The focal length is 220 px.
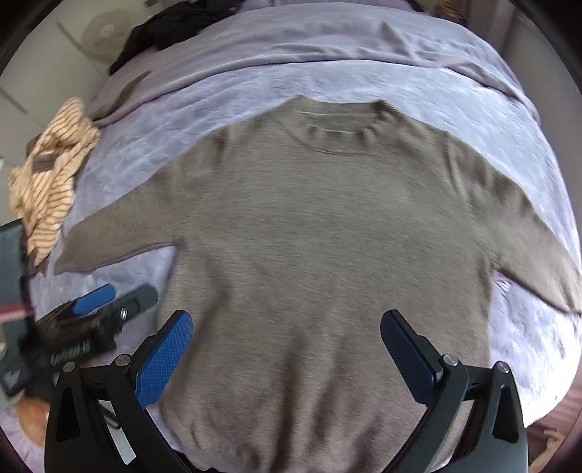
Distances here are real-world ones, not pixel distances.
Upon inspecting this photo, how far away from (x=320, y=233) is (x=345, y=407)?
18.4 centimetres

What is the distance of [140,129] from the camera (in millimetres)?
372

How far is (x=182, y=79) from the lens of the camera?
1.266 feet

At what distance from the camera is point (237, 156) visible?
0.270 m

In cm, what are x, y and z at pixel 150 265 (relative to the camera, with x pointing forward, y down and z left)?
(28.6, 2.5, 20.0)

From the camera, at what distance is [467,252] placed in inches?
7.76

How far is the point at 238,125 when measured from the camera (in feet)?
0.936

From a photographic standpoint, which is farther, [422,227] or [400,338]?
[422,227]

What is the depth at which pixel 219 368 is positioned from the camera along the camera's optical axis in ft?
0.726

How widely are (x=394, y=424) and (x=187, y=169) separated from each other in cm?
42.3

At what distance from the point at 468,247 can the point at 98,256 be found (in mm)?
567

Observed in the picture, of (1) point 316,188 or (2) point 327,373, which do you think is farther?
(1) point 316,188

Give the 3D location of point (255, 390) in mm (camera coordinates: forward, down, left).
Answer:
(203, 152, 33)

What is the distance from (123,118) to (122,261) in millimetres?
456

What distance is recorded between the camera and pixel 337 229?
9.23 inches

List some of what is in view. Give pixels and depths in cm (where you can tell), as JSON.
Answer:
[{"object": "pale lilac bed cover", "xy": [218, 106], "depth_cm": 31.9}, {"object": "crumpled tan striped garment", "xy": [50, 181]}, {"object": "grey-brown long-sleeved sweater", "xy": [327, 233], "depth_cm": 23.5}]

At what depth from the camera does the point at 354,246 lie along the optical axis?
0.745ft

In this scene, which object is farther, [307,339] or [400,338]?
[307,339]
